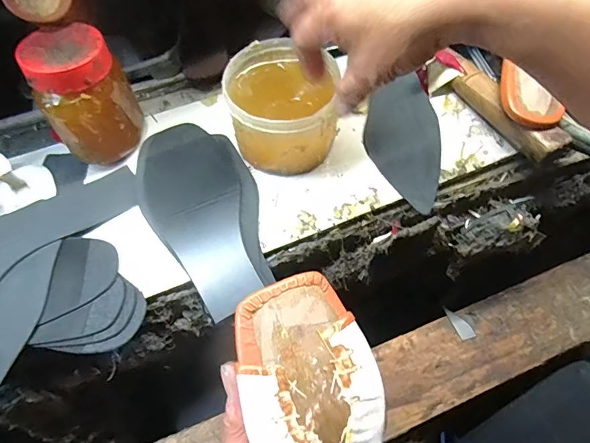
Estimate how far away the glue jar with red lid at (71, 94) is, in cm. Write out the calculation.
Edges: (47, 29), (112, 164)
True size: about 13.8 cm
Size in pixels = sqrt((112 - 47)^2 + (164 - 29)^2) = 150 px
Focal length: about 420 px
Distance = focal length * true size / size in pixels = 420 * 13.8 / 150 = 38.6 cm
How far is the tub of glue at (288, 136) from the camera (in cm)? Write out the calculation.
Edges: (282, 38), (283, 176)
True size: about 13.1 cm
Size in pixels = sqrt((283 - 282)^2 + (176 - 38)^2) = 138 px
Distance = focal length * true size / size in pixels = 420 * 13.1 / 138 = 39.9 cm
